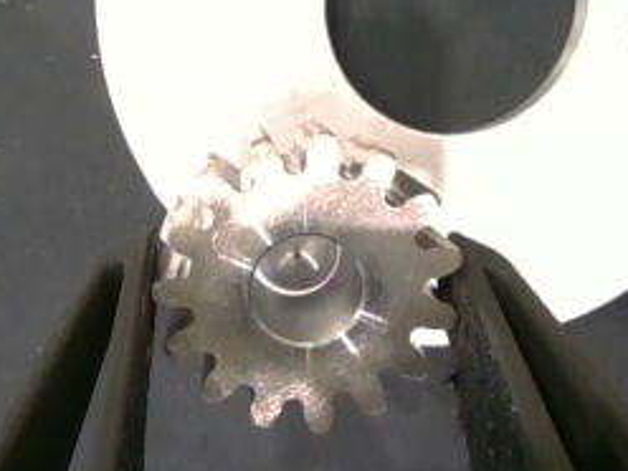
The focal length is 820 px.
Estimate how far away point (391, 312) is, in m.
0.11
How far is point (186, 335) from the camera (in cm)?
11.4
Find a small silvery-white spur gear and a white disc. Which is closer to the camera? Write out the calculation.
Small silvery-white spur gear: pixel (310, 259), depth ≈ 11.0 cm
White disc: pixel (578, 183), depth ≈ 16.5 cm
Compare the depths: 11.0 < 16.5
Closer to the camera: small silvery-white spur gear
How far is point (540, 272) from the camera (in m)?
0.17
